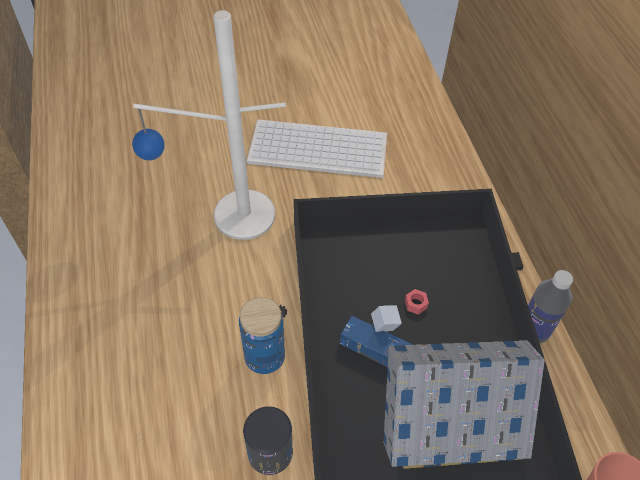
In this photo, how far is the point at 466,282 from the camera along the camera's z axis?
1.305 metres

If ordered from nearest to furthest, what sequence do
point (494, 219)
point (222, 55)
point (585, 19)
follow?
point (222, 55) → point (494, 219) → point (585, 19)

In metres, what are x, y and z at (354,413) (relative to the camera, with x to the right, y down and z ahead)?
(0.059, 0.296, 1.143)

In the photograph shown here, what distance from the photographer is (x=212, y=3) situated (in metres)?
1.829

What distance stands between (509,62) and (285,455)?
134.7 cm

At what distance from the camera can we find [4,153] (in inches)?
64.23

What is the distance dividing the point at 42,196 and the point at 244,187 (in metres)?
0.452

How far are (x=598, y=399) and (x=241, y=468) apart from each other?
24.61 inches

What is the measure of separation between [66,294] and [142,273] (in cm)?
14.5

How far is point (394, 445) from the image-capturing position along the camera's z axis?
3.228 ft

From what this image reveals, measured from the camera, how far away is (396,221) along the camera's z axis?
139.0cm

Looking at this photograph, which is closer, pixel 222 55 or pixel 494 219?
pixel 222 55

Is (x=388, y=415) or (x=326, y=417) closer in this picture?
(x=388, y=415)

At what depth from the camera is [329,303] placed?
1271mm

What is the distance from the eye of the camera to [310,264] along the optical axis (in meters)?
1.323

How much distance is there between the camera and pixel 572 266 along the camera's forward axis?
1762mm

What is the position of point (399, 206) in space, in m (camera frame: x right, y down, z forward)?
(0.162, -0.068, 1.364)
